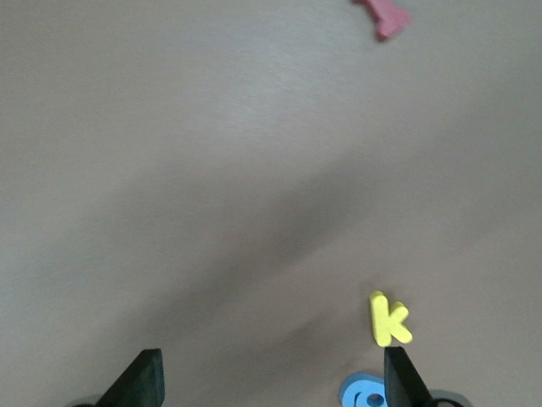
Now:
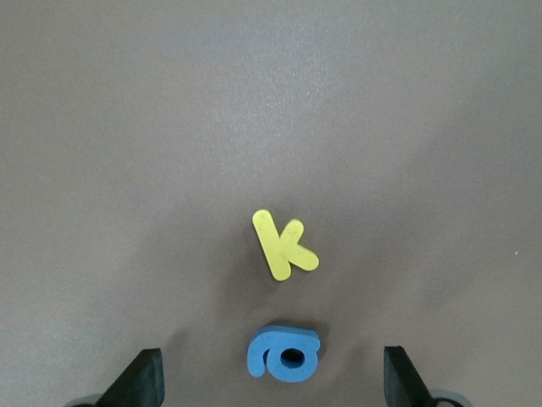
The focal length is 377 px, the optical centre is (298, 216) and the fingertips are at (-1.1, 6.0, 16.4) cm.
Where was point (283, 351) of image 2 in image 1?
[370, 395]
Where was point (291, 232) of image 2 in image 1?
[398, 314]
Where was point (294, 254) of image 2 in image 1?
[395, 330]
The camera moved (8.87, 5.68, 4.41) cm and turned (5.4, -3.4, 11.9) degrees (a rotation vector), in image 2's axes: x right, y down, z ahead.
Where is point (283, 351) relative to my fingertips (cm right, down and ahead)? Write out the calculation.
Match in image 1: (370, 395)
Lens distortion: small
Without the rotation = (370, 395) rotated by (-5.4, 3.4, -11.9) degrees = (439, 421)
Parallax in x = 439 - 283 = 156 px
Pixels from centre = 439 - 298 = 141 px
Depth = (focal length × move right - pixels from centre × move ahead) / parallax = (377 × 8.87 - 141 × 4.41) / 156 = (3343.99 - 621.81) / 156 = 2722.18 / 156 = 17.4 cm
Right of the camera = (x - centre x) × depth / focal length = (283 - 298) × 17.4 / 377 = -0.7 cm
Down from the camera = (y - centre y) × depth / focal length = (351 - 216) × 17.4 / 377 = 6.2 cm
From the fingertips = (right, down, depth) - fingertips = (-0.7, 6.2, 17.4) - (-1.1, 6.0, 16.4) = (0.4, 0.2, 1.0) cm
If I closed now, would that point be between the fingertips? maybe
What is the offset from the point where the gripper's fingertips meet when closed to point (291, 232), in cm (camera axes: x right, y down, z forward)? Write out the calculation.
Match in image 1: (398, 314)
Lens distortion: small
Without the rotation = (398, 314) rotated by (-5.4, 3.4, -11.9) degrees = (448, 329)
Parallax in x = 448 - 291 = 157 px
Pixels from centre = 448 - 298 = 150 px
Depth = (focal length × move right - pixels from centre × move ahead) / parallax = (377 × 8.87 - 150 × 4.41) / 157 = (3343.99 - 661.5) / 157 = 2682.49 / 157 = 17.1 cm
Right of the camera = (x - centre x) × depth / focal length = (291 - 298) × 17.1 / 377 = -0.3 cm
Down from the camera = (y - centre y) × depth / focal length = (232 - 216) × 17.1 / 377 = 0.7 cm
From the fingertips = (right, down, depth) - fingertips = (-0.3, 0.7, 17.1) - (-1.1, 6.0, 16.4) = (0.8, -5.3, 0.7) cm
If I closed now, would that point be between the fingertips? no
